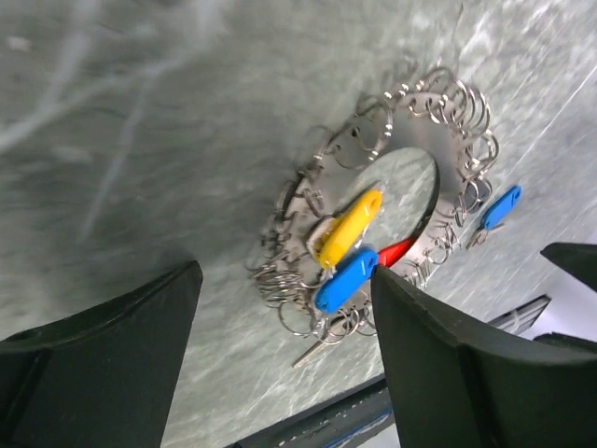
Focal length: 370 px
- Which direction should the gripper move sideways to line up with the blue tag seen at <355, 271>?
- Right.
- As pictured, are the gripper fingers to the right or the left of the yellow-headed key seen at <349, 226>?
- Left.
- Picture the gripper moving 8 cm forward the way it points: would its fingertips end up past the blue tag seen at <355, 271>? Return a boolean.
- True
